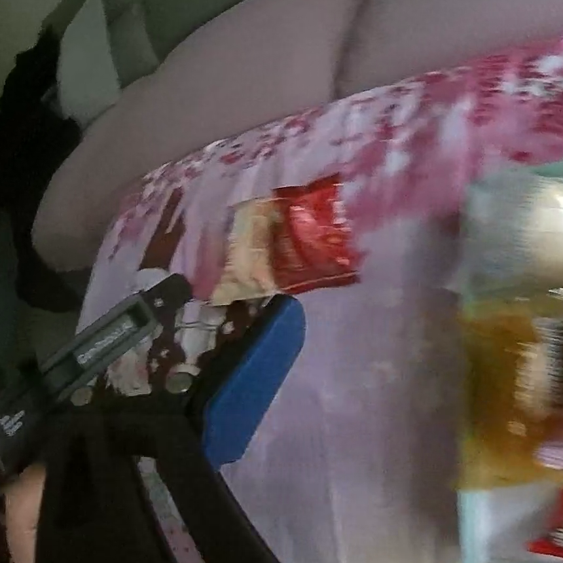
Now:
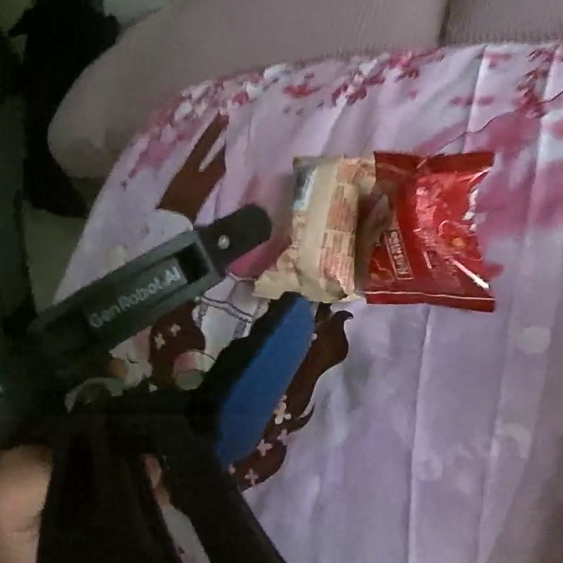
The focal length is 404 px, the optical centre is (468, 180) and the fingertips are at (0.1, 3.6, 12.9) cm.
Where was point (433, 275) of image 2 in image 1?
[315, 265]
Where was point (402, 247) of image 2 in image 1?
[294, 250]
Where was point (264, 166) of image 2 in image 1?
[211, 218]
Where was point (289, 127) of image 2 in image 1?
[226, 187]
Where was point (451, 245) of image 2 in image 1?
[327, 242]
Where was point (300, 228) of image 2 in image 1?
[233, 250]
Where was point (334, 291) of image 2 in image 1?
[261, 290]
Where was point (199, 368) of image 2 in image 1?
[185, 372]
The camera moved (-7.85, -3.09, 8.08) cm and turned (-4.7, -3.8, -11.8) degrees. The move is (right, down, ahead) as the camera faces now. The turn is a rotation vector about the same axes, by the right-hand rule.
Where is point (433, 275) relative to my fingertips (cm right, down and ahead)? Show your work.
Same point in image 1: (315, 265)
Lens distortion: too large to triangulate
Estimated depth ≈ 18.9 cm
Right of the camera ≈ -1.7 cm
Down from the camera ≈ 4.6 cm
Offset = (right, down, depth) − fingertips = (-1.7, 4.6, 18.9) − (0.1, 3.6, 12.9) = (-1.8, 1.0, 6.0) cm
Would the fingertips close on that exact spot? no
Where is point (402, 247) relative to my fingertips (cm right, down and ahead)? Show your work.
Same point in image 1: (294, 250)
Lens distortion: too large to triangulate
Estimated depth ≈ 18.8 cm
Right of the camera = (x − centre x) × depth ÷ focal length = (402 − 468) × 18.8 ÷ 404 = -3.1 cm
Down from the camera = (y − centre y) × depth ÷ focal length = (247 − 180) × 18.8 ÷ 404 = 3.1 cm
Offset = (right, down, depth) − fingertips = (-3.1, 3.1, 18.8) − (0.1, 3.6, 12.9) = (-3.2, -0.5, 5.9) cm
Would the fingertips close on that exact spot? no
